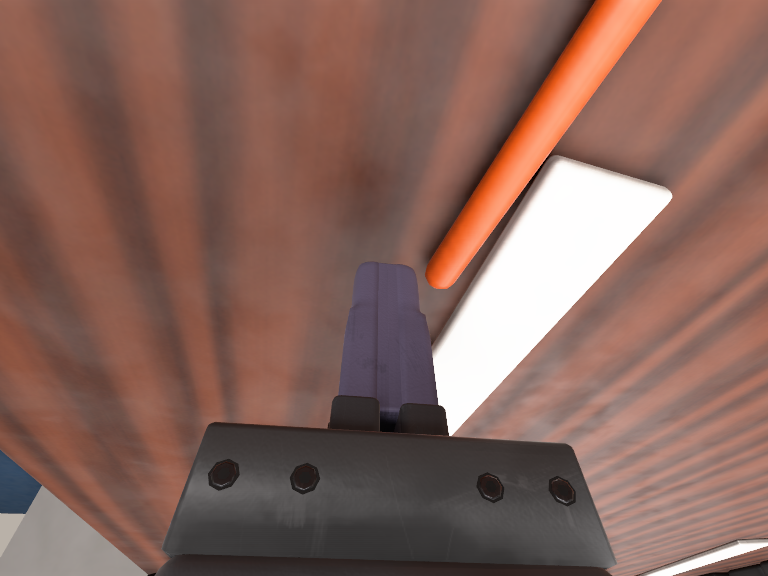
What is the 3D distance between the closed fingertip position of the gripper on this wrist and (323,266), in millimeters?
36

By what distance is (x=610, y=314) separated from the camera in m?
0.185

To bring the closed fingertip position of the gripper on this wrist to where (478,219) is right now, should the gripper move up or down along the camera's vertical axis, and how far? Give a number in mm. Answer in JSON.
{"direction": "up", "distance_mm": 21}

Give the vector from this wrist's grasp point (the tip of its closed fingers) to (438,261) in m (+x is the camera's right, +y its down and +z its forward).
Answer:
(0.021, -0.008, 0.013)

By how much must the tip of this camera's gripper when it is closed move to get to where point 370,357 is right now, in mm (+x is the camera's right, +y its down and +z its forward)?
(-3, 20, -38)

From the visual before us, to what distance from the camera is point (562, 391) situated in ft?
0.777

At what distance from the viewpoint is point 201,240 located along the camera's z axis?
144mm

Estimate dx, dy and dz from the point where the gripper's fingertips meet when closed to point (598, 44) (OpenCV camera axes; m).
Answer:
(0.053, -0.058, -0.038)

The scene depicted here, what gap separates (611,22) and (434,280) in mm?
91

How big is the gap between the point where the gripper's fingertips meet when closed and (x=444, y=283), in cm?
2.9

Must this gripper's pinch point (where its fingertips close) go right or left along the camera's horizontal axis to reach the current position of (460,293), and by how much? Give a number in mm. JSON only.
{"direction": "right", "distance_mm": 35}

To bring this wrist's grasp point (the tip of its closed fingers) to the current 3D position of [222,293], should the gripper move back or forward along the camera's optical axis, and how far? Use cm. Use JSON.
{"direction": "forward", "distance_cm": 3.4}

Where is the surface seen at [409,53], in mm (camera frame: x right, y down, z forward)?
(7, -65, 103)

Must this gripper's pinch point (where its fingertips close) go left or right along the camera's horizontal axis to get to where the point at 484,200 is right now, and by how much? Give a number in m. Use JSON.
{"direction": "right", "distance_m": 0.034}

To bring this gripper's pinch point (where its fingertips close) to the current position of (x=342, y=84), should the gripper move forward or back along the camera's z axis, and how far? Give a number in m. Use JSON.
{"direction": "back", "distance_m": 0.023}

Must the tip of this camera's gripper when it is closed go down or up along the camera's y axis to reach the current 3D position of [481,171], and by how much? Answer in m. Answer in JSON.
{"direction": "up", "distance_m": 0.038}

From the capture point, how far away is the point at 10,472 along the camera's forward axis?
7.180 ft

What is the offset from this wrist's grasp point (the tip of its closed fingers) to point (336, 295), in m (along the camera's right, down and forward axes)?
(-0.022, 0.006, 0.038)
